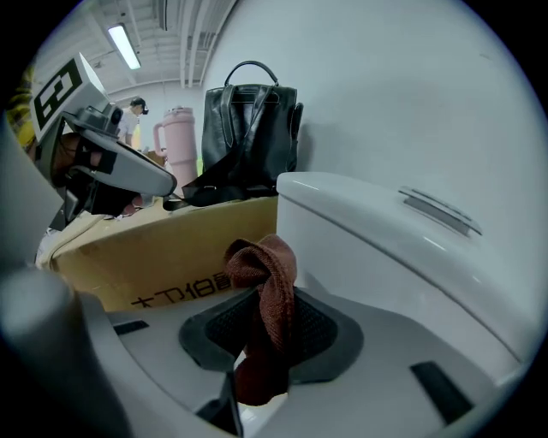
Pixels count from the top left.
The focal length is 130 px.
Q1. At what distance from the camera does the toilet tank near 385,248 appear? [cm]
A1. Roughly 7.3 centimetres.

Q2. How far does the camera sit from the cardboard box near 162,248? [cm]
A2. Roughly 21.5 centimetres.

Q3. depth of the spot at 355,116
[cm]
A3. Roughly 21.8 centimetres.

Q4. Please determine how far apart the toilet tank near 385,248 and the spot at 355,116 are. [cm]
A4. Roughly 31.6 centimetres.

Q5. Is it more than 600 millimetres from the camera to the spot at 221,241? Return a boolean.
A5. False

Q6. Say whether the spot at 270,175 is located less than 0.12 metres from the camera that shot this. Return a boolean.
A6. False

